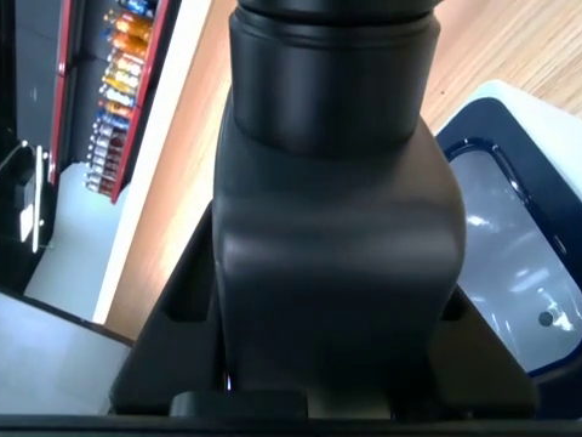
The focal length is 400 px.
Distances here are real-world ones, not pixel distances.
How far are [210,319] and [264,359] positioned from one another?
0.015 meters

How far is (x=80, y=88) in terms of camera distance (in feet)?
6.473

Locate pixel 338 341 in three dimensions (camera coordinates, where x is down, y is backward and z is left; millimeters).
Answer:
(21, -68, -8)

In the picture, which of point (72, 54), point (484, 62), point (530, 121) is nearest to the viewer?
point (530, 121)

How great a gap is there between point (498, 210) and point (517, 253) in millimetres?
14

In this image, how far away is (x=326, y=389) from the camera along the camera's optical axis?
0.078 m

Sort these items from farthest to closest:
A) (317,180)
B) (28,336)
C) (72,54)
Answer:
(72,54)
(28,336)
(317,180)

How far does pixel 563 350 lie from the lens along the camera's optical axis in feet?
0.297

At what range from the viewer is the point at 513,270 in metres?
0.105

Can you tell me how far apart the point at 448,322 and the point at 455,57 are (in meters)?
0.237

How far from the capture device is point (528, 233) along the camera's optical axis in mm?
104

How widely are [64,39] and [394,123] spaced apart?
6.885ft

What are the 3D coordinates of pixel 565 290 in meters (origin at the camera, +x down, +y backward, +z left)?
(0.016, -0.093, -0.062)

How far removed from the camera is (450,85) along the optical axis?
26.5cm

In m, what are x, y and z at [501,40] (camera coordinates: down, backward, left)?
(-0.102, -0.236, -0.121)

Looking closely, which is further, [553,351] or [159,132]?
[159,132]

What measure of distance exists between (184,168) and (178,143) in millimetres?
32

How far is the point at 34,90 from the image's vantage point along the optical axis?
6.665ft

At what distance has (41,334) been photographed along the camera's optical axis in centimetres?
63.3

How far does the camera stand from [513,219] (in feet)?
0.356

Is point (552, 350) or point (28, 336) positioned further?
point (28, 336)

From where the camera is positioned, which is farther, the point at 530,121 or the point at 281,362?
the point at 530,121

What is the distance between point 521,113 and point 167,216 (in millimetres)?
405
